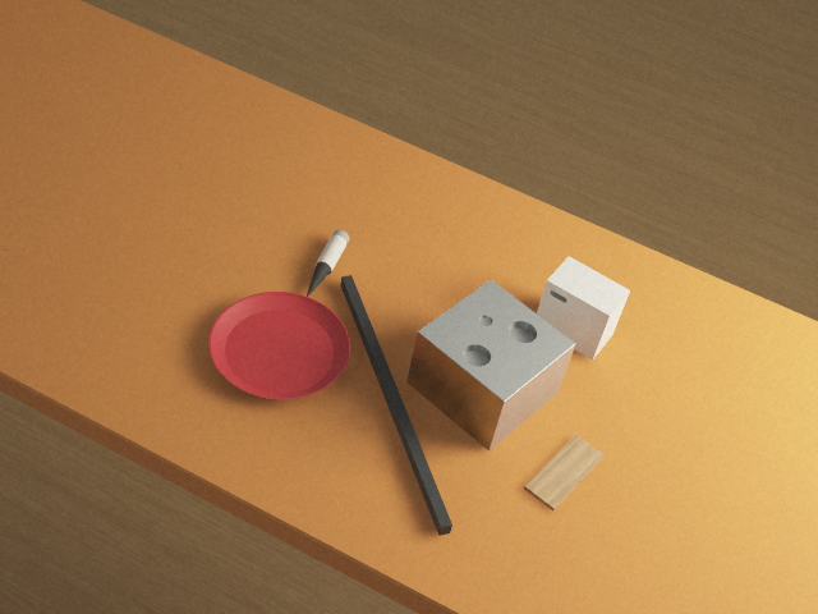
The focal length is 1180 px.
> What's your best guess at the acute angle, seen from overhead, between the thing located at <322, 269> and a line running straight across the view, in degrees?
71°
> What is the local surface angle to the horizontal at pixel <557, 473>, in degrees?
0°
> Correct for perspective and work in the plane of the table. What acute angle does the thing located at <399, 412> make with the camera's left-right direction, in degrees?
71°
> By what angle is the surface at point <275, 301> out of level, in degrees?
36°
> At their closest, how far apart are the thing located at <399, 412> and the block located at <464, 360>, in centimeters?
1.6 cm
